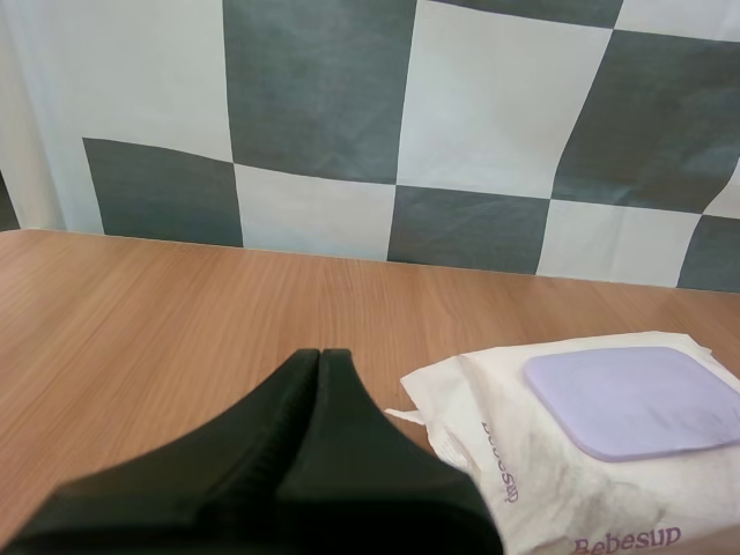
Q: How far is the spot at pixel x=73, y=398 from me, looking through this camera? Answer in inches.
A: 11.0
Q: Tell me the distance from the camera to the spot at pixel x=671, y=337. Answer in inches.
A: 11.0
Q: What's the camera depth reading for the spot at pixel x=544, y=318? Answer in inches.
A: 15.9
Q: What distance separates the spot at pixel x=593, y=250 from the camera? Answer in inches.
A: 18.2
